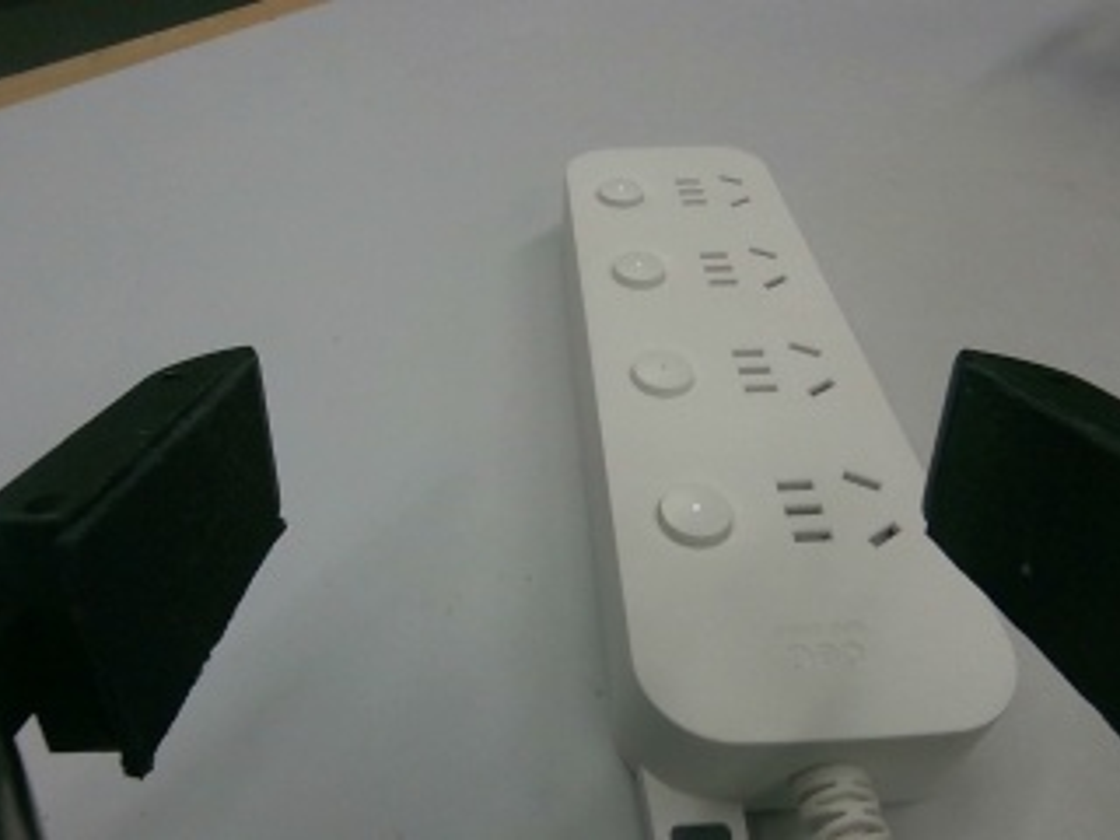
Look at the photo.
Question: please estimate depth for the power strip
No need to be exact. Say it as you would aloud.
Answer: thirteen centimetres

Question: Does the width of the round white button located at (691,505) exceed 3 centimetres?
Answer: no

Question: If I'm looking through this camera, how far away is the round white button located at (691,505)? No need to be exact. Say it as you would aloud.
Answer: fifteen centimetres

